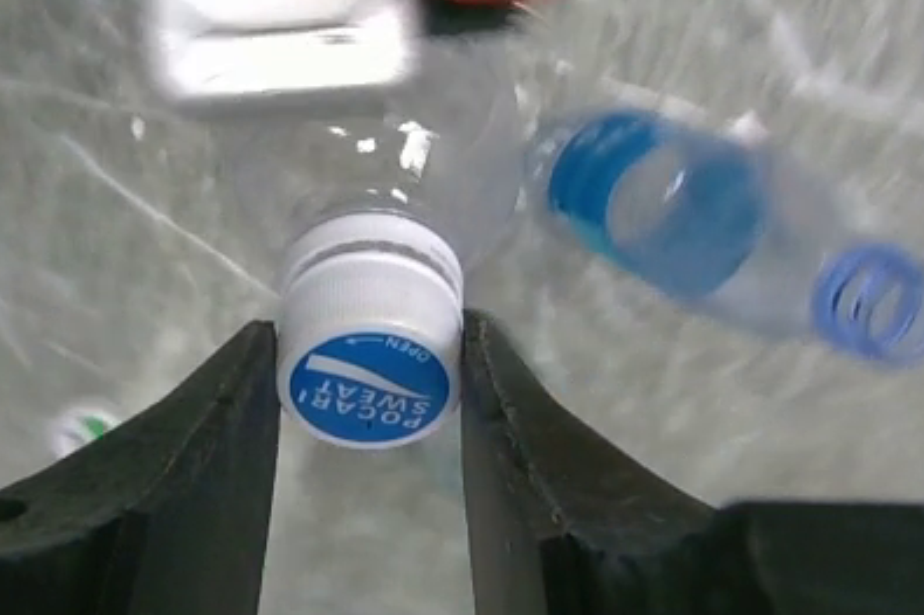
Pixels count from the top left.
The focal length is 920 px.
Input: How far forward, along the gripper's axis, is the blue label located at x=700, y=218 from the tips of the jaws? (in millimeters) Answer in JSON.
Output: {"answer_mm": 117}
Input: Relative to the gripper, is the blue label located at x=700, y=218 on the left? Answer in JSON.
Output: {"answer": false}
